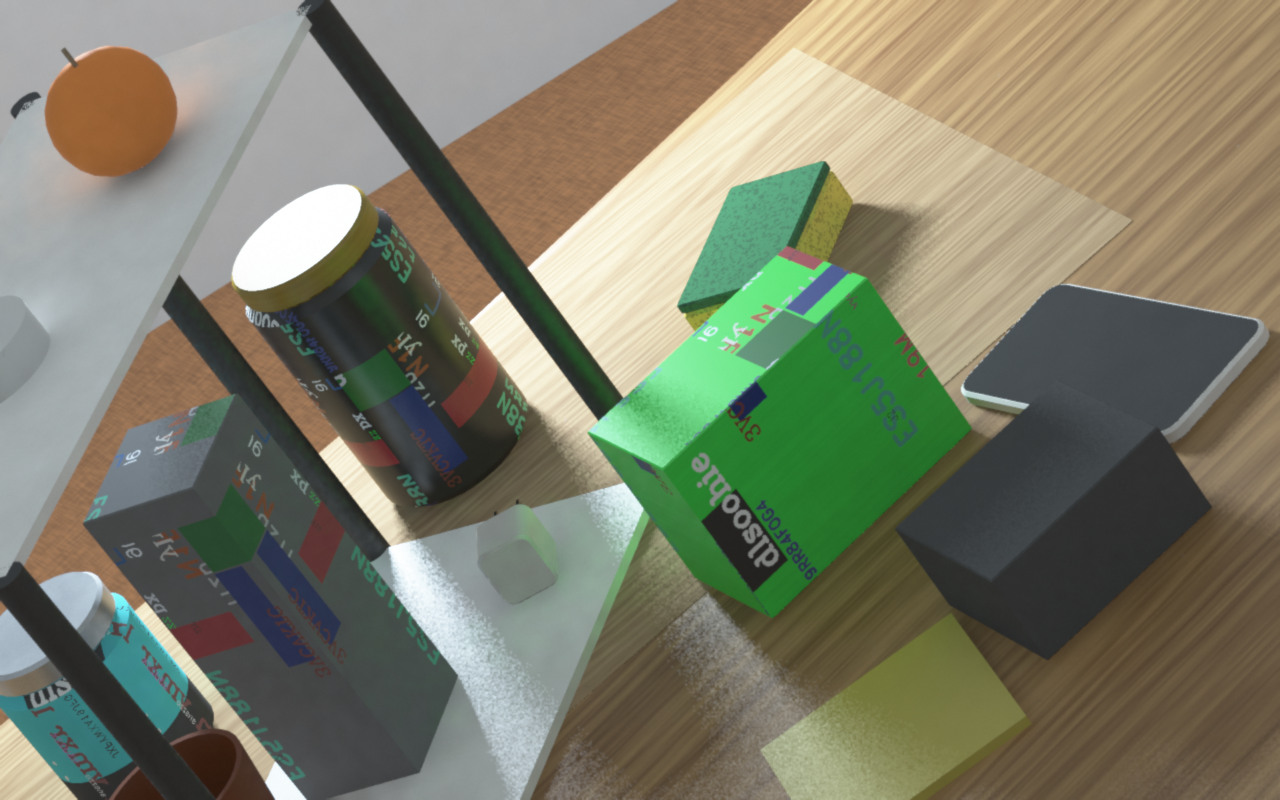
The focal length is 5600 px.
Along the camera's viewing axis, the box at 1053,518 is 2.4 metres out.
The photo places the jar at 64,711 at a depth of 2.7 metres.
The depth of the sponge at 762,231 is 2.8 metres.
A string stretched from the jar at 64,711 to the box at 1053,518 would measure 0.6 metres.
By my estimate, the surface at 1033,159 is 2.8 metres from the camera.
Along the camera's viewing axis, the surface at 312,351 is 2.8 metres out.
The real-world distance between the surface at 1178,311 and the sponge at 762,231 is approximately 0.3 metres.
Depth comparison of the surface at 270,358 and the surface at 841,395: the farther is the surface at 270,358.
